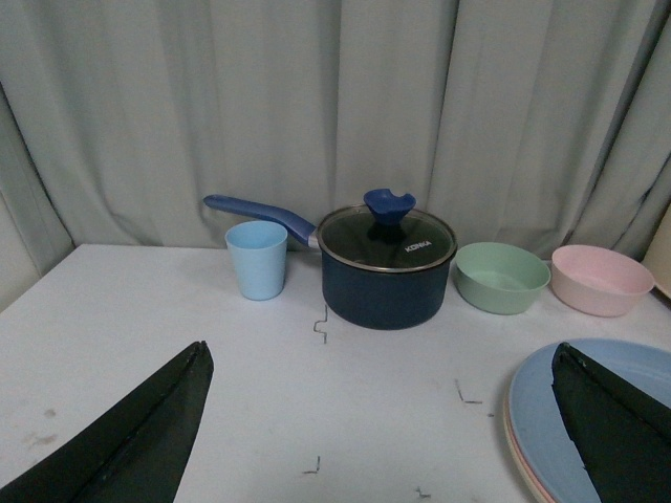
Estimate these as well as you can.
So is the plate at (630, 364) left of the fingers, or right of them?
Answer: right
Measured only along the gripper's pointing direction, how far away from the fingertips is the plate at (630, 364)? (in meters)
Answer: 0.235 meters
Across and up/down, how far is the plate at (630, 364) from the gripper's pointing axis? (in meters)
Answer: right: 0.293 meters / down: 0.237 meters
